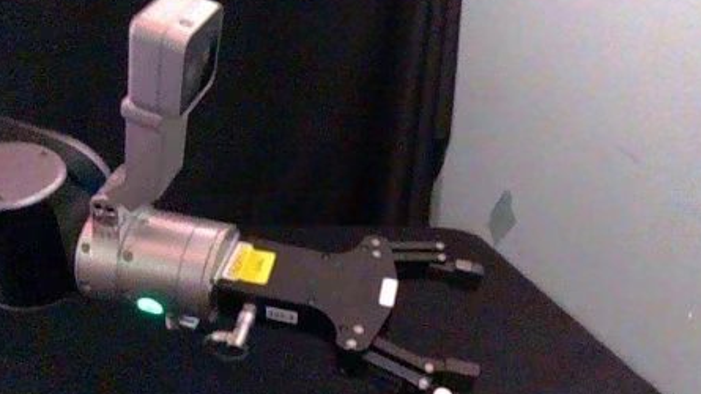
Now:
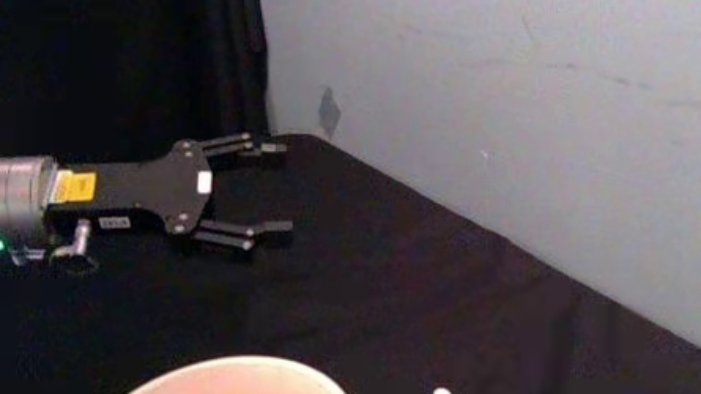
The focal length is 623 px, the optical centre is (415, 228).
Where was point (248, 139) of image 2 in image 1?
[442, 250]
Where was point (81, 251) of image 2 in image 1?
[239, 341]
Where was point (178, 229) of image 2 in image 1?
[350, 344]
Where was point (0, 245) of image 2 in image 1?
[160, 309]
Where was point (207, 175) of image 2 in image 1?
[392, 284]
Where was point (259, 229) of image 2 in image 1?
[440, 366]
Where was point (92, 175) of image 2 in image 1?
[271, 256]
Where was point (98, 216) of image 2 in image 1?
[266, 305]
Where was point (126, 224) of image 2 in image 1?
[293, 320]
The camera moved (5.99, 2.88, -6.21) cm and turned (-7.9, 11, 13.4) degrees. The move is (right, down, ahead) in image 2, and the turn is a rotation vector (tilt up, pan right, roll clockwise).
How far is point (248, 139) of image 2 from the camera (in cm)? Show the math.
Same point in image 1: (442, 250)
Lens distortion: small
With the camera's turn undone = (442, 250) rotated by (7.9, -11, -13.4) degrees = (317, 171)
Disparity in x = 317 − 248 = 69 px
Pixels from centre = 317 − 415 = -98 px
Depth = (focal length × move right − pixels from centre × move ahead) / disparity = (623 × 5.99 − (-98) × (-6.21)) / 69 = (3731.77 − 608.58) / 69 = 3123.19 / 69 = 45.3 cm
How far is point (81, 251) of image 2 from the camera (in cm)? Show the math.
Same point in image 1: (239, 341)
Lens distortion: small
With the camera's turn undone = (239, 341) rotated by (7.9, -11, -13.4) degrees = (130, 313)
Disparity in y = 313 − 251 = 62 px
Pixels from centre = 313 − 228 = 85 px
Depth = (focal length × move down − pixels from centre × move ahead) / disparity = (623 × 2.88 − 85 × (-6.21)) / 62 = (1794.24 − (-527.85)) / 62 = 2322.09 / 62 = 37.5 cm
